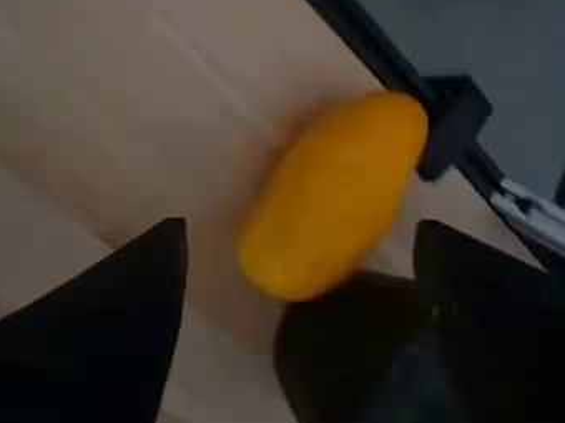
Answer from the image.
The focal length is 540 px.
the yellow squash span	110 millimeters
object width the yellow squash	56 millimeters
